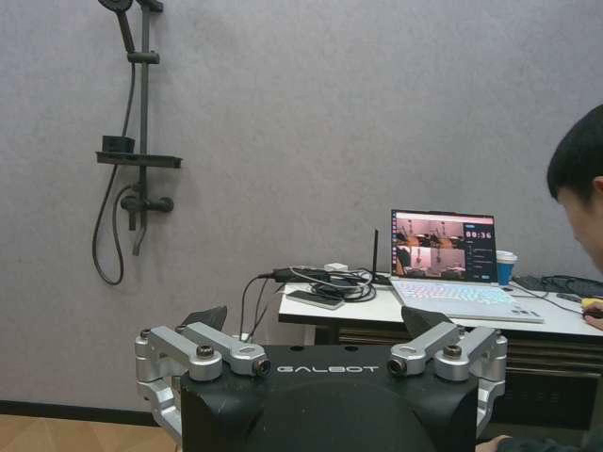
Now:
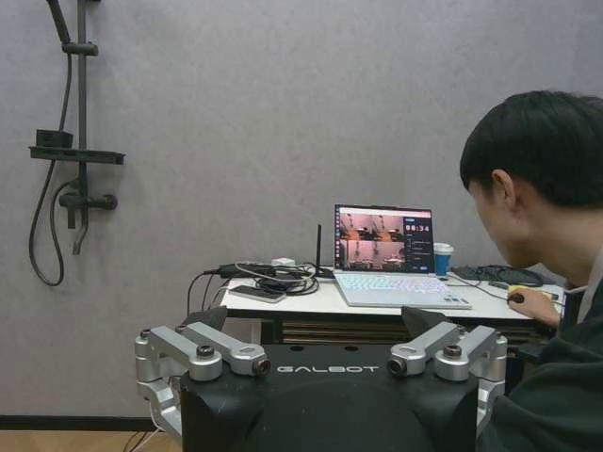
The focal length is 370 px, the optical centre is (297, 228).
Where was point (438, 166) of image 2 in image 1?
[500, 169]
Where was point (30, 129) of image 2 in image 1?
[97, 135]
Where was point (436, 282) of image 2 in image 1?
[500, 292]
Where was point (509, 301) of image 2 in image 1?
[585, 316]
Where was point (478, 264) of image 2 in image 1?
[542, 274]
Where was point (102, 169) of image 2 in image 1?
[160, 172]
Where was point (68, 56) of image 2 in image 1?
[132, 65]
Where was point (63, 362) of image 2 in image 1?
[121, 358]
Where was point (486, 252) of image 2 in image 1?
[552, 262]
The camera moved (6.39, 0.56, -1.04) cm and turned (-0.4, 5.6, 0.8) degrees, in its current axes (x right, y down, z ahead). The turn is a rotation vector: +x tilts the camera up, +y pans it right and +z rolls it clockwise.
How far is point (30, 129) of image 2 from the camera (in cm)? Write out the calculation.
In image 1: (97, 135)
Lens distortion: small
Without the rotation = (97, 135) rotated by (0.4, -5.6, -0.8) degrees = (46, 130)
Disparity in x = 46 - 30 = 16 px
Pixels from centre = 46 - 297 = -251 px
Depth = (focal length × move right - pixels from centre × move ahead) / disparity = (370 × 6.39 - (-251) × (-1.04)) / 16 = (2364.3 - 261.04) / 16 = 2103.26 / 16 = 131.5 cm
